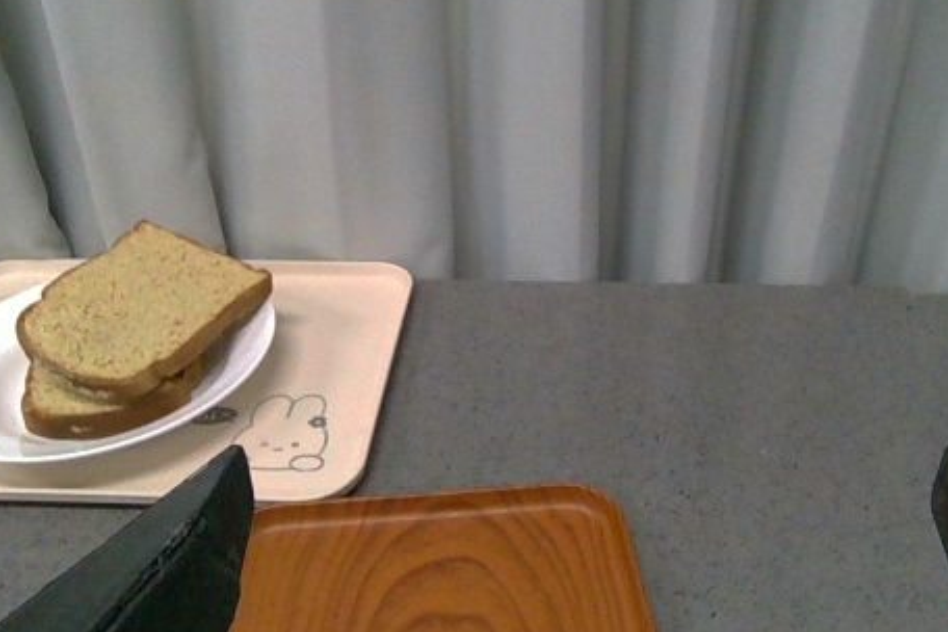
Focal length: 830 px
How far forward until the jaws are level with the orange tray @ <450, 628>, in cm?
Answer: about 19.0 cm
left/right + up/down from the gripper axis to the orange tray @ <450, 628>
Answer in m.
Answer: left 0.037 m, then down 0.282 m
